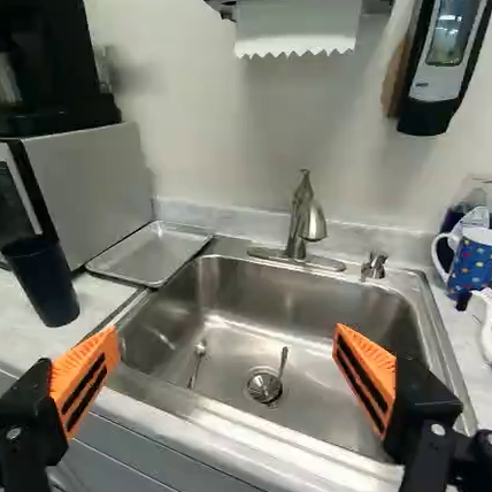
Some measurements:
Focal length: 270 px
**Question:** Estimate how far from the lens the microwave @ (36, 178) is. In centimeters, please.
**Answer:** 53 centimeters

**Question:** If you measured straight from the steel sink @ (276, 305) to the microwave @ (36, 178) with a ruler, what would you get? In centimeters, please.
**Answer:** 63 centimeters

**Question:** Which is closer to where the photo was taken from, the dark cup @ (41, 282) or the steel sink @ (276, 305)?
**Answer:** the dark cup

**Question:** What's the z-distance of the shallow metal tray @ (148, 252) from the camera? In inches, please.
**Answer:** 31 inches

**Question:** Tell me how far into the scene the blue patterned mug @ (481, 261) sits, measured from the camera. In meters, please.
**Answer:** 0.52 meters

